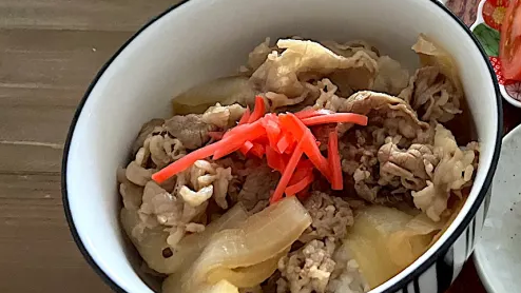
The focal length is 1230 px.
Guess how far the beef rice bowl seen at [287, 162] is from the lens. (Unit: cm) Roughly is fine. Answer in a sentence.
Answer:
Seen from the camera, the beef rice bowl seen at [287, 162] lies at a depth of 42 cm.
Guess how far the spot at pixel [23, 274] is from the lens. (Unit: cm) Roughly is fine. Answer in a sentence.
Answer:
Seen from the camera, the spot at pixel [23, 274] lies at a depth of 50 cm.
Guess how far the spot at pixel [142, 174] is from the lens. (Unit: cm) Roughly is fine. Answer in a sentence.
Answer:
Seen from the camera, the spot at pixel [142, 174] lies at a depth of 42 cm.
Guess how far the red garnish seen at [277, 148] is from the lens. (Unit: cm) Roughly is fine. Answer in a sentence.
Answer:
Seen from the camera, the red garnish seen at [277, 148] lies at a depth of 42 cm.
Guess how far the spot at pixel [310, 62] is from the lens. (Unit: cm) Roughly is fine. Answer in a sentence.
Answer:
Seen from the camera, the spot at pixel [310, 62] lies at a depth of 45 cm.
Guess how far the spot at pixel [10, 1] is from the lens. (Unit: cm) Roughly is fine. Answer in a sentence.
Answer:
Seen from the camera, the spot at pixel [10, 1] lies at a depth of 61 cm.
